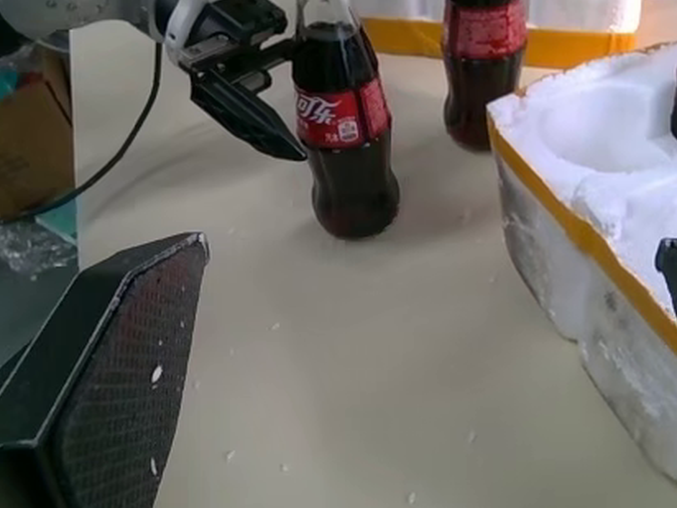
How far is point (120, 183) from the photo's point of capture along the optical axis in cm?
48.4

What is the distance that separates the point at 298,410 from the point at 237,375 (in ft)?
0.14

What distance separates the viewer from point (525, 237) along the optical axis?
326 millimetres

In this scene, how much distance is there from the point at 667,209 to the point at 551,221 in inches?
1.85

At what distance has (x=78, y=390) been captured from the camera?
0.201 feet

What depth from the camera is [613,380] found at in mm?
288

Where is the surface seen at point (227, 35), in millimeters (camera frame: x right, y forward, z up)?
(-63, 364, 125)

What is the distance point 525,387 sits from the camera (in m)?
0.32

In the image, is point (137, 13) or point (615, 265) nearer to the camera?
point (615, 265)

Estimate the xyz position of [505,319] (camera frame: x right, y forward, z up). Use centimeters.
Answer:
(8.9, 34.7, -3.5)

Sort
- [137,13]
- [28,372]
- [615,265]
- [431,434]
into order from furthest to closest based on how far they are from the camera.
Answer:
[137,13]
[431,434]
[615,265]
[28,372]

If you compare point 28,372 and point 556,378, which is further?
point 556,378

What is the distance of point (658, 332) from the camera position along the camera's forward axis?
9.12 inches

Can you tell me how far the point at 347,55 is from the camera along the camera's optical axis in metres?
0.32

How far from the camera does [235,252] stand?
0.41 m

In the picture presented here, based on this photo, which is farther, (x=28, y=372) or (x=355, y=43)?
(x=355, y=43)

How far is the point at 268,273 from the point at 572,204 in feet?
0.63

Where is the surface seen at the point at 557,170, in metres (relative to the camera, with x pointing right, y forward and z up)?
(0.098, 0.286, 0.037)

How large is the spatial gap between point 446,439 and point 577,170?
0.449 feet

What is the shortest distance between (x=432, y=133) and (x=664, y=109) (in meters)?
0.17

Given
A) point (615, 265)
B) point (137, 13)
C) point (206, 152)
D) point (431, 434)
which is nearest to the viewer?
point (615, 265)

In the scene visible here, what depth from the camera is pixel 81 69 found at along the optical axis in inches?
24.46
